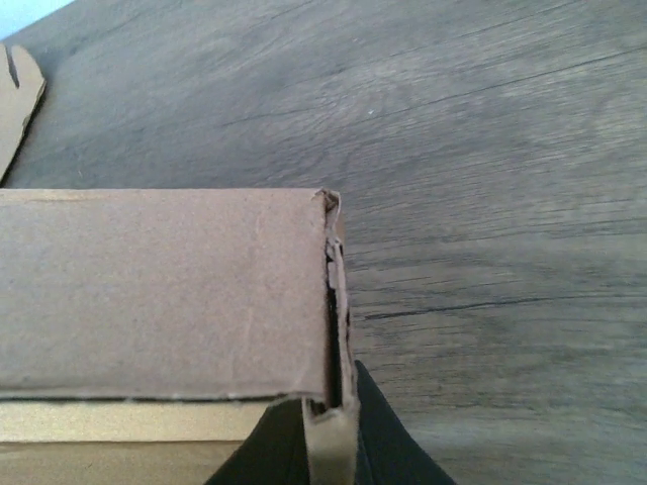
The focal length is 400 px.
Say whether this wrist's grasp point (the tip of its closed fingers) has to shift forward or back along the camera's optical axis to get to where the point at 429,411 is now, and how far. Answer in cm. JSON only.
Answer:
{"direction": "forward", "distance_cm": 6.6}

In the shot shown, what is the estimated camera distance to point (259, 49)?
288mm

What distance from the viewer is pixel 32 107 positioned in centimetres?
39.0

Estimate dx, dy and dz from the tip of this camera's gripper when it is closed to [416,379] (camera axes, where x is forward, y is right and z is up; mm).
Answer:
(73, 39, -24)

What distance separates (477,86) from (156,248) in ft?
0.62

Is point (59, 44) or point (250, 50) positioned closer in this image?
point (250, 50)

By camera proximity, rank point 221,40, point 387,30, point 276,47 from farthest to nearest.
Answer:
point 221,40, point 276,47, point 387,30

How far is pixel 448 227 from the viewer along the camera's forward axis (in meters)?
0.18

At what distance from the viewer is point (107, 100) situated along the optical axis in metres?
0.35

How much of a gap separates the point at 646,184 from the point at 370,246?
11.7cm

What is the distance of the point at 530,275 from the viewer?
0.16 m

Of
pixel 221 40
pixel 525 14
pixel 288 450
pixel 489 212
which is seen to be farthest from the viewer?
pixel 221 40

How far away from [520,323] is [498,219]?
0.153ft

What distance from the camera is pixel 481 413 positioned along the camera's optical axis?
0.15 m

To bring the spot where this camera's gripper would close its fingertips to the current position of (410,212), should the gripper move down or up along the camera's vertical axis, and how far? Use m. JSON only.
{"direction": "up", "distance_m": 0.049}

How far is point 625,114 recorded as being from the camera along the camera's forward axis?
0.17 meters

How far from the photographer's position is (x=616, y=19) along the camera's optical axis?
18.6cm

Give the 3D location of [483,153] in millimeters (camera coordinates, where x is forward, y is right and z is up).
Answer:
(190, 79, 43)

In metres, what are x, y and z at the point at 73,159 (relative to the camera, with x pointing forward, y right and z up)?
(0.340, -0.216, 0.072)

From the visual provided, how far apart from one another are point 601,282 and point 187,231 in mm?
155

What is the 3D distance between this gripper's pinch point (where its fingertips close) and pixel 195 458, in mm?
59

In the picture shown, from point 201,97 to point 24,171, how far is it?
20.6cm

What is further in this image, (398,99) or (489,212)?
(398,99)

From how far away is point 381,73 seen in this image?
233 millimetres

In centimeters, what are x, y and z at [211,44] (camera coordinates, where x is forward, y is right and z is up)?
(31.5, -8.8, 15.9)

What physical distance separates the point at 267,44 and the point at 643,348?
28.0cm

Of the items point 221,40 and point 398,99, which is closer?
point 398,99
